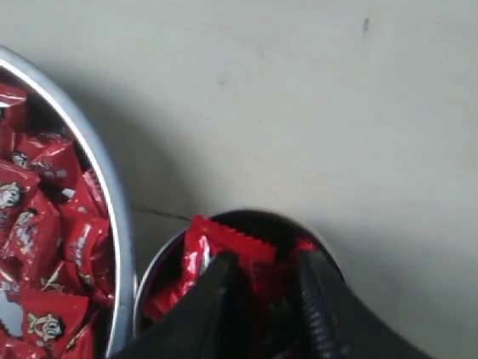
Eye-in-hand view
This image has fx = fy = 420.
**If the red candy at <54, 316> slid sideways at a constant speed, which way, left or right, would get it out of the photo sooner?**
Left

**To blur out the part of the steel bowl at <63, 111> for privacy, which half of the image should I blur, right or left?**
Left

